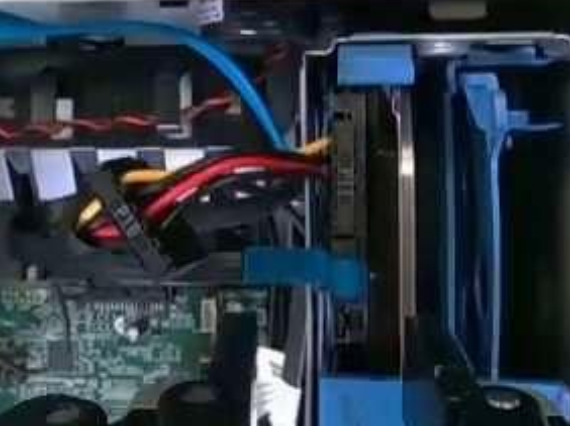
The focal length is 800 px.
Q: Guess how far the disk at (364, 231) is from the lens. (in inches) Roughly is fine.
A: 7 inches.
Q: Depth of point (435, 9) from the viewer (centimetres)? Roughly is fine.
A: 16 centimetres.
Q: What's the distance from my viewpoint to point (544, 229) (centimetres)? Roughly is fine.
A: 21 centimetres.
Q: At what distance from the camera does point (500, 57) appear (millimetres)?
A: 191 millimetres.
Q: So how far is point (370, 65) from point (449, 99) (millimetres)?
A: 45 millimetres.
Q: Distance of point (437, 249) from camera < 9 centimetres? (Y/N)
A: N.
